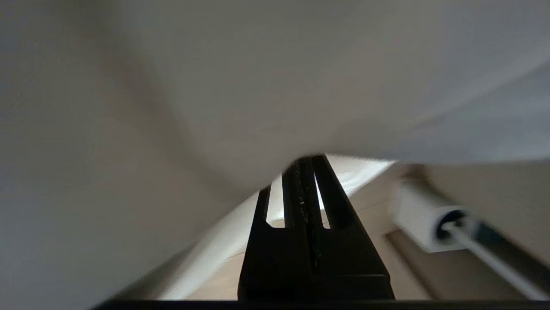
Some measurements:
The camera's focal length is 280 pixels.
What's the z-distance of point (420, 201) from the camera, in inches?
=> 22.5 in.
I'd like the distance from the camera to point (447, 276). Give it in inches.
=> 20.9 in.
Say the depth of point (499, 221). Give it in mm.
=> 388 mm.
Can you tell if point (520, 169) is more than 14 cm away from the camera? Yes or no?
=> Yes.
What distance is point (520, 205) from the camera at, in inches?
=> 13.4 in.
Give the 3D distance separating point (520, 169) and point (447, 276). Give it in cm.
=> 30.3 cm.
